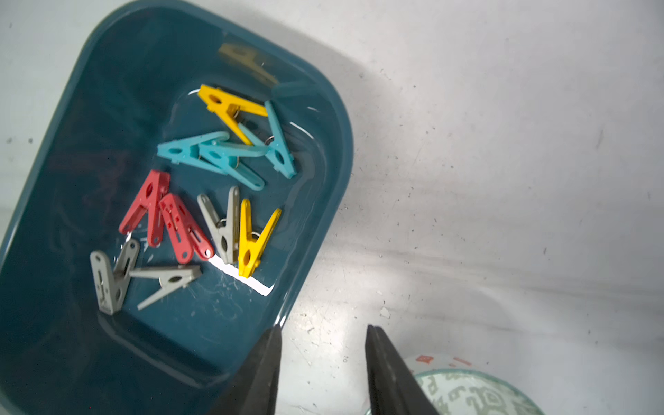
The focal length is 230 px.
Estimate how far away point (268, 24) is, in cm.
18.5
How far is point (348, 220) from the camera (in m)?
0.183
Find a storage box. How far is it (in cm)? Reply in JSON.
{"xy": [107, 90], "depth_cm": 14.4}
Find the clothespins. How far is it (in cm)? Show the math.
Pixel: (182, 224)
Opposite edges: (162, 200), (194, 253)
Span in pixels = √((194 - 162)² + (253 - 200)²) = 62 px
Actual span ≈ 4.6 cm
Depth = focal length · actual span / span in pixels = 230 · 4.6 / 62 = 17.1 cm
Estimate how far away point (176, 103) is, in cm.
18.5
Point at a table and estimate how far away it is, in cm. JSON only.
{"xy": [503, 180], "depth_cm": 17.6}
